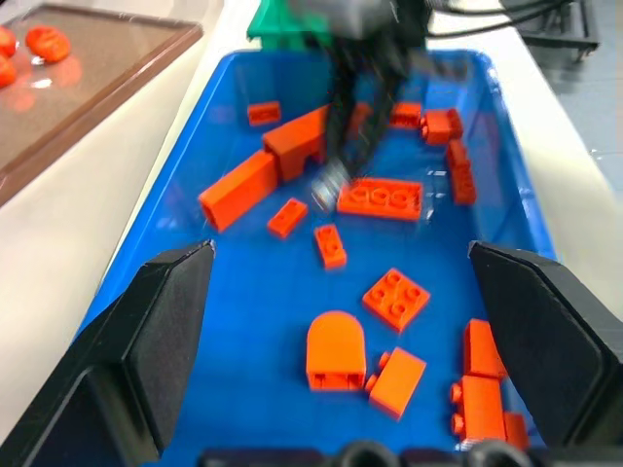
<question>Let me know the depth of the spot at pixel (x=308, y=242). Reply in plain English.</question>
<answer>It's about 26.9 cm away.</answer>
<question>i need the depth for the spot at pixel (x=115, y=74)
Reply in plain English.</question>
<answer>44.5 cm.</answer>
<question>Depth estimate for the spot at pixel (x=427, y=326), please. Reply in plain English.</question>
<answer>I'd estimate 22.3 cm.</answer>
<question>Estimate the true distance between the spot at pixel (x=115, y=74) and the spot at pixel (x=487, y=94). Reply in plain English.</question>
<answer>Roughly 40.3 cm.</answer>
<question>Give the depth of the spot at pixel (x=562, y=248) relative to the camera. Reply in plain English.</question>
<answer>About 26.1 cm.</answer>
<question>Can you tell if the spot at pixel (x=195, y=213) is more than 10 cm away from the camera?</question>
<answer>yes</answer>
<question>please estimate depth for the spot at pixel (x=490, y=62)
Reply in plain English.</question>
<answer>Somewhere near 31.0 cm.</answer>
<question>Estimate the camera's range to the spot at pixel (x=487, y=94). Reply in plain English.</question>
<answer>Close to 28.7 cm.</answer>
